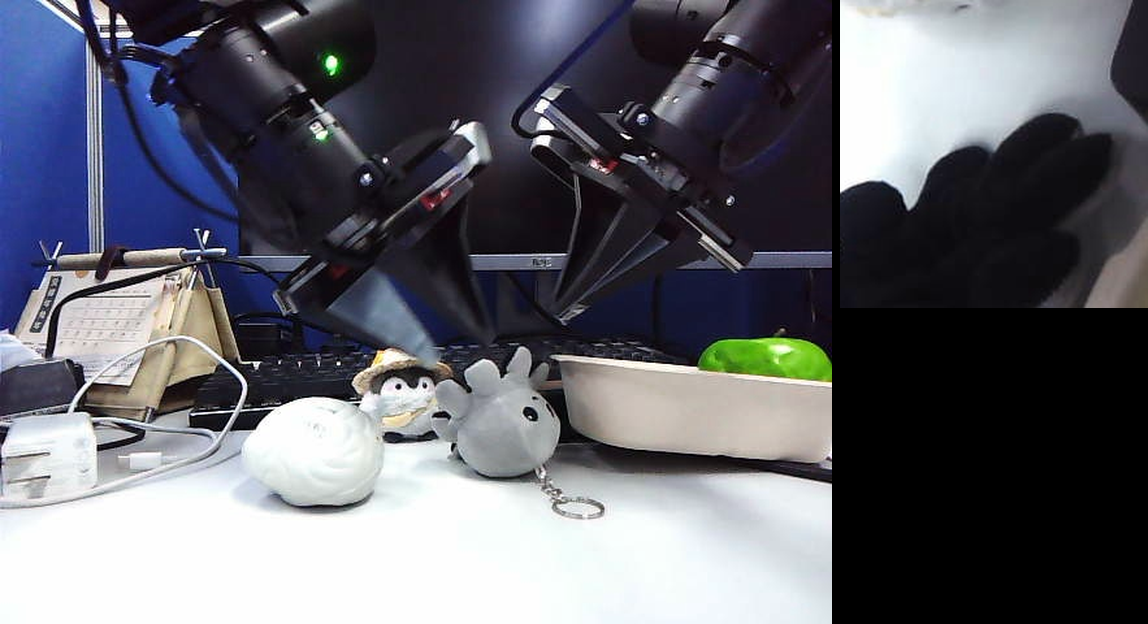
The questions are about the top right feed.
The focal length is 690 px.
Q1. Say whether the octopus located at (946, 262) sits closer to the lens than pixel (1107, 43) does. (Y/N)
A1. Y.

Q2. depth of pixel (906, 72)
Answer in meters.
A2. 0.217 meters.

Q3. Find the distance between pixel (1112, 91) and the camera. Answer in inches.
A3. 7.6 inches.

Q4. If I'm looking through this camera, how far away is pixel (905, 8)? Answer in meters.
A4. 0.192 meters.

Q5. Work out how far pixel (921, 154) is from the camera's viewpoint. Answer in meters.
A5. 0.211 meters.

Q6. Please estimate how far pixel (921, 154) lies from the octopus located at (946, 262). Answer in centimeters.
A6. 6.6 centimeters.

